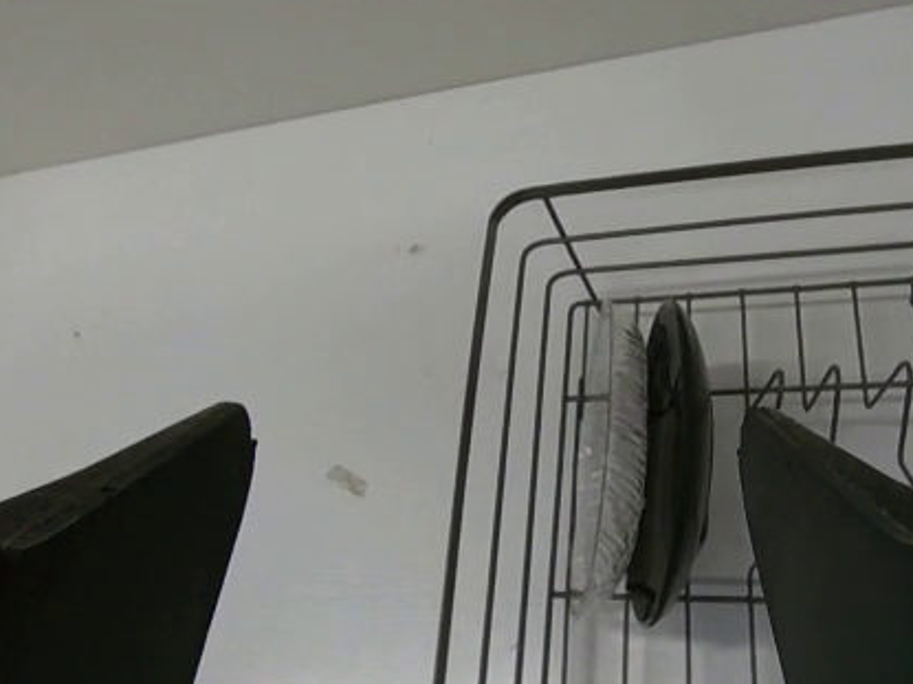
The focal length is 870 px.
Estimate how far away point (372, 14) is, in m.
0.61
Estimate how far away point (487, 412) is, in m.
0.53
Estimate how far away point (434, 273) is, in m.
0.59
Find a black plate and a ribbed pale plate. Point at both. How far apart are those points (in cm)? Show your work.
Black plate: at (674, 451), depth ≈ 35.3 cm
Ribbed pale plate: at (610, 451), depth ≈ 35.0 cm
Gap in the image plane ≈ 2.6 cm
Depth gap = 35.3 - 35.0 = 0.3 cm
Total distance = sqrt(gap in the image plane^2 + depth gap^2) = sqrt(2.6^2 + 0.3^2) = 2.6 cm
